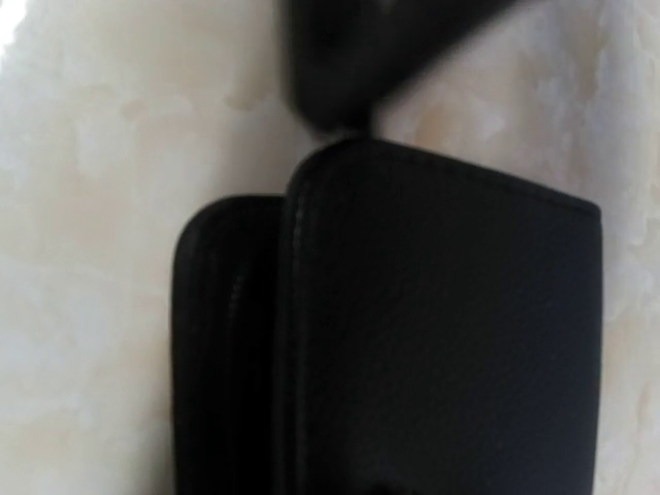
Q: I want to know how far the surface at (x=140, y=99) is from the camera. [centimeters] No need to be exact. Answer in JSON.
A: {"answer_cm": 10}
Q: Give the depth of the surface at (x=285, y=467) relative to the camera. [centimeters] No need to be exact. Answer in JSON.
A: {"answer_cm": 8}
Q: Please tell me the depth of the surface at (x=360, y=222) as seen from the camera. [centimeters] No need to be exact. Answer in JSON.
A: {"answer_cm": 9}
